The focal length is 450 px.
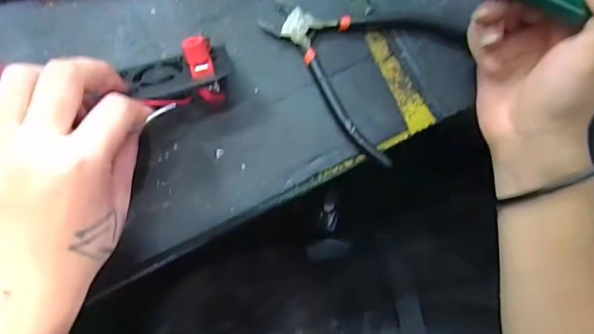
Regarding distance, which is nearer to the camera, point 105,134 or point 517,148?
point 105,134

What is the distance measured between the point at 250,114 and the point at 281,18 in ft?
0.252

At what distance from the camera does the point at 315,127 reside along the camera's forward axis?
13.54 inches

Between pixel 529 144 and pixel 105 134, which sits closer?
pixel 105 134

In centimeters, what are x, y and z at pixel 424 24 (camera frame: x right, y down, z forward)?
(10.0, -11.2, 35.9)

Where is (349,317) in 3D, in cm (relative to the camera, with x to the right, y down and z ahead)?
(5.0, 14.3, 43.4)

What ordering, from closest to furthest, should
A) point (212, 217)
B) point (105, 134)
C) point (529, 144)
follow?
point (105, 134), point (529, 144), point (212, 217)

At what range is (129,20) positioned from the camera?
13.77 inches

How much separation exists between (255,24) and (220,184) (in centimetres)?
12.7

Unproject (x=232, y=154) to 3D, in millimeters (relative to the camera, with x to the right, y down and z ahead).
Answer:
(-49, -9, 342)

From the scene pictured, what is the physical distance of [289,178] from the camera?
34.2cm

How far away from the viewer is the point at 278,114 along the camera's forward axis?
0.346 m

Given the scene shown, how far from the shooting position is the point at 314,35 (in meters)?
0.348

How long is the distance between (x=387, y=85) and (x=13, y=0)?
29.8 cm

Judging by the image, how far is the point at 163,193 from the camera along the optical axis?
0.336 meters

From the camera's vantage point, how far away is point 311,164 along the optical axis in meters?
0.342

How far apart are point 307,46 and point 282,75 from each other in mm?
28

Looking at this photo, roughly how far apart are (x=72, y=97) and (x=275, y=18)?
0.542 feet

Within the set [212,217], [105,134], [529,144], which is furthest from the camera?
[212,217]

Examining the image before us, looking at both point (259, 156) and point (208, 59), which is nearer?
point (208, 59)

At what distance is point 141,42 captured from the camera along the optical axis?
1.152 feet

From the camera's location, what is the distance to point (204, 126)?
0.345 meters

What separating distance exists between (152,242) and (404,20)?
257 millimetres
